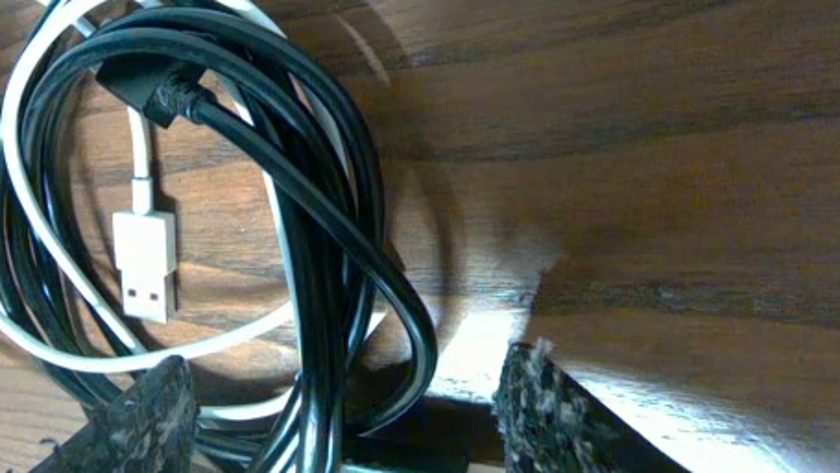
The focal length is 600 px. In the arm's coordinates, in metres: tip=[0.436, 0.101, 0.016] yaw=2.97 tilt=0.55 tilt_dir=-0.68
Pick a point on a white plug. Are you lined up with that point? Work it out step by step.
White plug: at (143, 226)
Going straight down, the gripper lands at: (359, 386)
Offset right in the picture ≈ -0.059 m
Offset up in the picture ≈ 0.020 m
Picture right, in the arm's axes = (cos(yaw), sin(yaw)) = (cos(2.97), sin(2.97)) = (-0.985, 0.171)
Picture up, in the arm's axes = (-sin(yaw), cos(yaw)) = (-0.171, -0.985)
Move = offset right × picture right + offset up × picture up = -0.059 × (-0.985, 0.171) + 0.020 × (-0.171, -0.985) = (0.055, -0.030) m
Goal = tip + move = (0.436, 0.101) + (0.055, -0.030) = (0.491, 0.071) m
Length of the move = √(0.055² + (-0.030)²) = 0.063 m
Lined up (within 0.02 m)? 0.063 ≥ 0.02, so no
